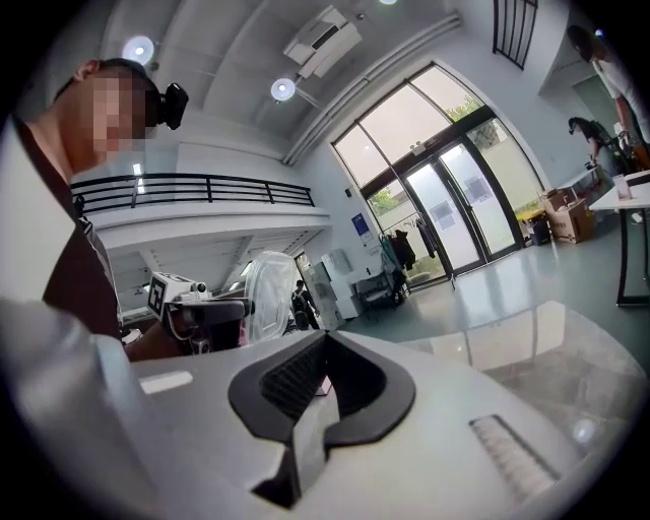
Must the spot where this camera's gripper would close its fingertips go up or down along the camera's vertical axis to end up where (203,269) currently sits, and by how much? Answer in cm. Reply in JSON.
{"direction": "down", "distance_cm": 32.9}

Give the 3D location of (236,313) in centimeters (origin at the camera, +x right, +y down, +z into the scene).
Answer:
(-12.8, 8.0, 18.6)

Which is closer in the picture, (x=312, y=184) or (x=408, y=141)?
(x=408, y=141)

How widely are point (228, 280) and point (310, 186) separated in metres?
3.993

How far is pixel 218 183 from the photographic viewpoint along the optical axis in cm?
242.8

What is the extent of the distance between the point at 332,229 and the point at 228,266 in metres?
3.138

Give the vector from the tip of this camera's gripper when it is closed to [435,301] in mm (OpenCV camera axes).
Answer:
(1711, 688, 2026)

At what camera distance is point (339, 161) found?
3387mm

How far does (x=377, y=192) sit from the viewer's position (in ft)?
10.584

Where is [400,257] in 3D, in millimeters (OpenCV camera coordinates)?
(1328, 43, 2705)

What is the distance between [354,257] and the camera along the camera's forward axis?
3.521 m

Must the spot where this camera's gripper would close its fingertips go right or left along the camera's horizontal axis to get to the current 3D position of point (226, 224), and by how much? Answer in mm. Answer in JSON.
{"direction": "left", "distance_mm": 1614}

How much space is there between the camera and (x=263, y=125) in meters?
3.352

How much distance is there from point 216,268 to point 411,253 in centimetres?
479.3

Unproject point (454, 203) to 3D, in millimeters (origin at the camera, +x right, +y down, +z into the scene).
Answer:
(2373, -977, 2356)

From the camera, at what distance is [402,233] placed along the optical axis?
2742 mm

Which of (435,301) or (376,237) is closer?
(435,301)

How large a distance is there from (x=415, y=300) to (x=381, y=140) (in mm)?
3492

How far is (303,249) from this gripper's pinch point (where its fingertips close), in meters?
4.593

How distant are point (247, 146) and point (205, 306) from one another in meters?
4.447

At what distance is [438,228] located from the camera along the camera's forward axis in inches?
103.67

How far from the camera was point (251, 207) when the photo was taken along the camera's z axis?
8.118 ft

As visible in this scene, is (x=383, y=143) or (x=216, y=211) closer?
(x=216, y=211)

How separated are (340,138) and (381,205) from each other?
7.183 feet

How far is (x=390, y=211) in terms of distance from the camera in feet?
10.280
